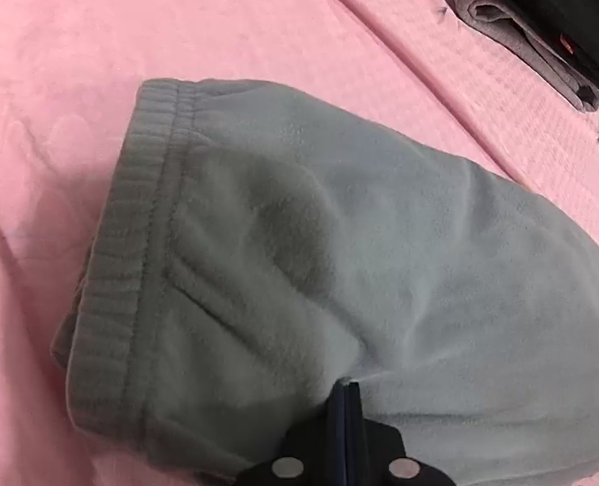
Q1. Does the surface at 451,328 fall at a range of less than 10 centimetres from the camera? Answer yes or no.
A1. no

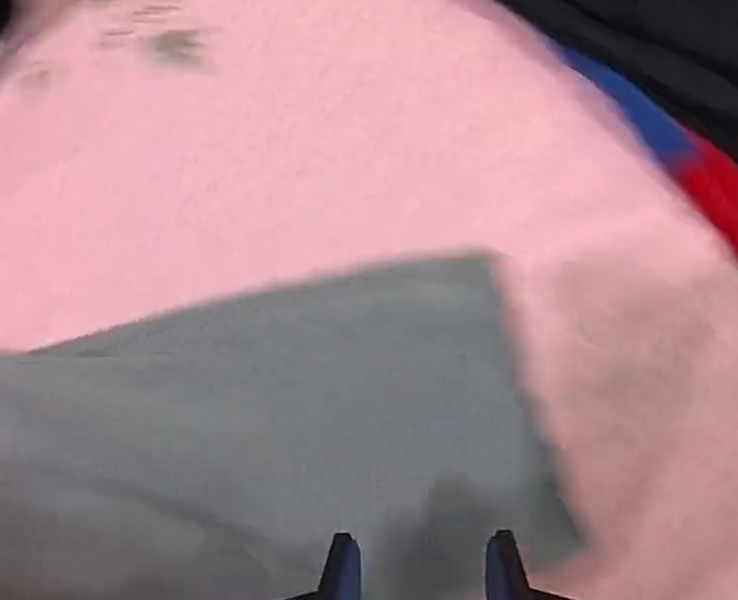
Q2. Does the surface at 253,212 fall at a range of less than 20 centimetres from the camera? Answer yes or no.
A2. no

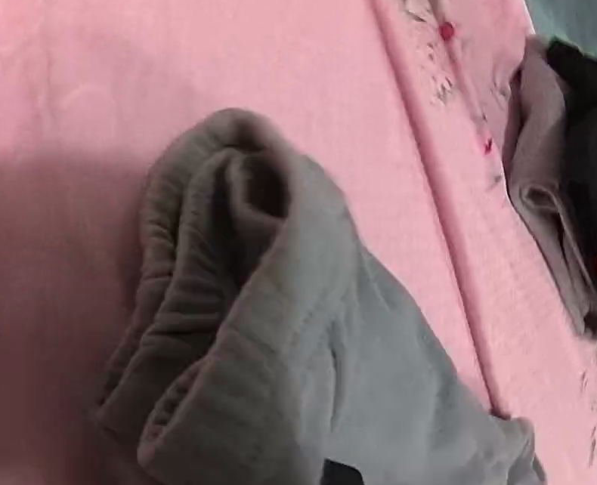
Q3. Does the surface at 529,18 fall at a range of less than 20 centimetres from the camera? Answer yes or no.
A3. no

